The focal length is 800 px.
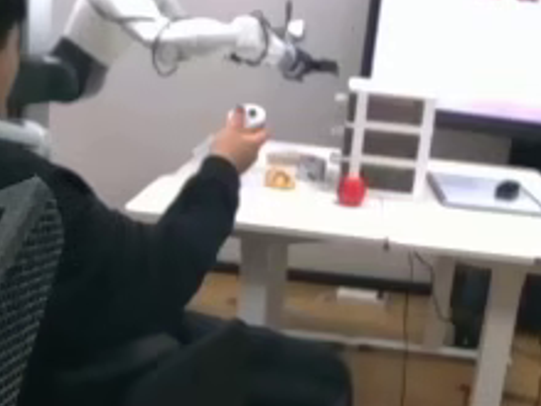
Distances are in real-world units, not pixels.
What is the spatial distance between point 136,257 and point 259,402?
0.436 meters

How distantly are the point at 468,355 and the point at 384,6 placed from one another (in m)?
1.320

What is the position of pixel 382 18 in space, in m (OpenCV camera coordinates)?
(0.418, -0.677, 2.973)

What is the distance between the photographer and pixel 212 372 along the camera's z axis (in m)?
1.256

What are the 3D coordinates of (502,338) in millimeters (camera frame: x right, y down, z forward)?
(550, 320, 1846)

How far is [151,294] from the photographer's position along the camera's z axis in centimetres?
115.0

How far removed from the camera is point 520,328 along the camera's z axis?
317.7cm

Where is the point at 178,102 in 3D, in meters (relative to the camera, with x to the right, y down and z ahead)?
(-0.376, -0.414, 3.372)

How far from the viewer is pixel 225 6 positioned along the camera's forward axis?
128.23 inches

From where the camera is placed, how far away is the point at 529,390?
2642mm

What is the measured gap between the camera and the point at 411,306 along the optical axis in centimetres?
340.8

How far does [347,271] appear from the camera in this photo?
143.96 inches

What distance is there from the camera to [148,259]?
114.2cm

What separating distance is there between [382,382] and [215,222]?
5.239 feet

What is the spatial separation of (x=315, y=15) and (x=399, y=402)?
1565 millimetres

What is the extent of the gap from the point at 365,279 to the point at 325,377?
7.284 ft

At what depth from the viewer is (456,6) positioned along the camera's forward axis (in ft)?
9.583

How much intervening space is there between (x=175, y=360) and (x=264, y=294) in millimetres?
729
